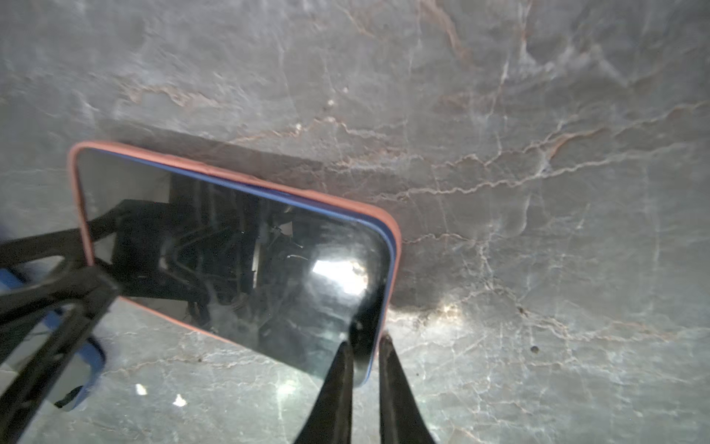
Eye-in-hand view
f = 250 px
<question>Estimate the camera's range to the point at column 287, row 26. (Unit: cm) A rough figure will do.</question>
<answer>9 cm.</answer>
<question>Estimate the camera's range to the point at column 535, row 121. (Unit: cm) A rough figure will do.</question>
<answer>8 cm.</answer>
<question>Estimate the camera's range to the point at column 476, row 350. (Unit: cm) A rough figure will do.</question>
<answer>11 cm.</answer>
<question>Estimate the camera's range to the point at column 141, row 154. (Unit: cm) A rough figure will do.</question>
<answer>10 cm.</answer>
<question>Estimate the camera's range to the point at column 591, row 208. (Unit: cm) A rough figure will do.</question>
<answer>9 cm.</answer>
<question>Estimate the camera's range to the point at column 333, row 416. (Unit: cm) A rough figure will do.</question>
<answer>6 cm.</answer>
